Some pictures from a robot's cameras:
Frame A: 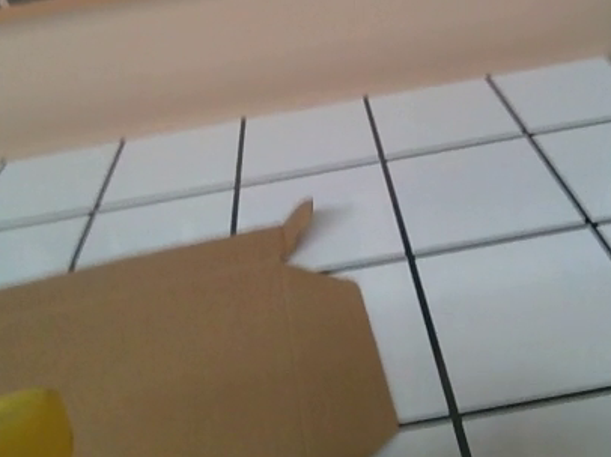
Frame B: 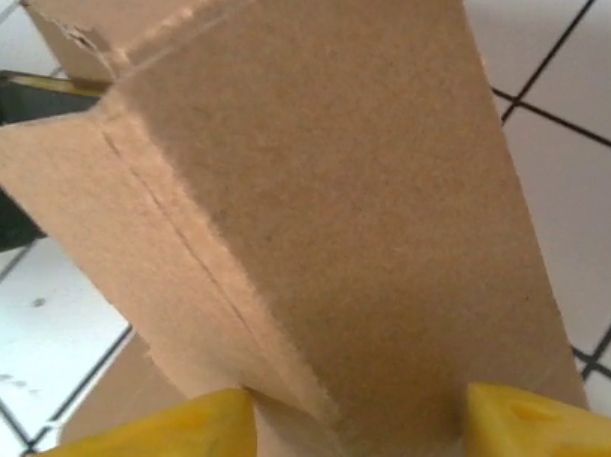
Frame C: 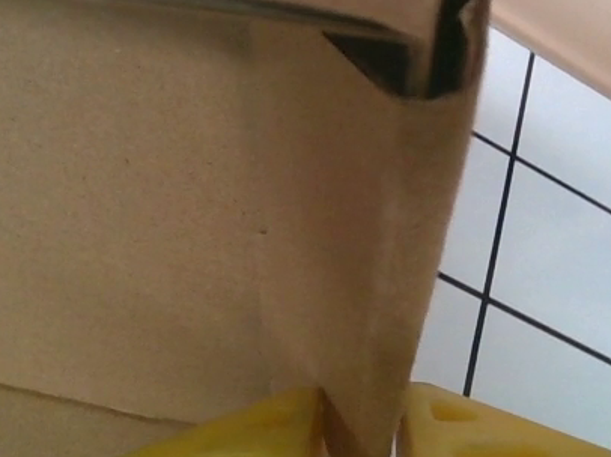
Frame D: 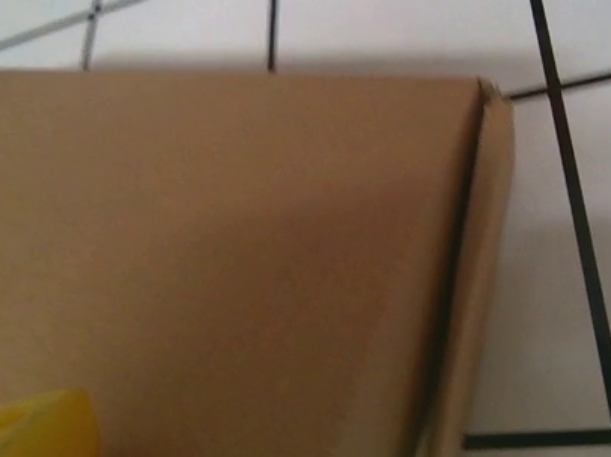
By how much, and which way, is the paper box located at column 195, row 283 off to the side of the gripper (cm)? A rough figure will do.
Left 4 centimeters

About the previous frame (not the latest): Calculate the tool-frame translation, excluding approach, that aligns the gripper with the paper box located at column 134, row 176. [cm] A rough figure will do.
Left 4 centimeters; up 3 centimeters

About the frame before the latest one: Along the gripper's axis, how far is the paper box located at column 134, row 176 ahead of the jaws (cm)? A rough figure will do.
3 centimeters

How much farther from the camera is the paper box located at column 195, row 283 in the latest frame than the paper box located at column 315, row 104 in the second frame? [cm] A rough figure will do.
7 centimeters

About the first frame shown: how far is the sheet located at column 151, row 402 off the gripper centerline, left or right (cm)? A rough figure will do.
Left 9 centimeters

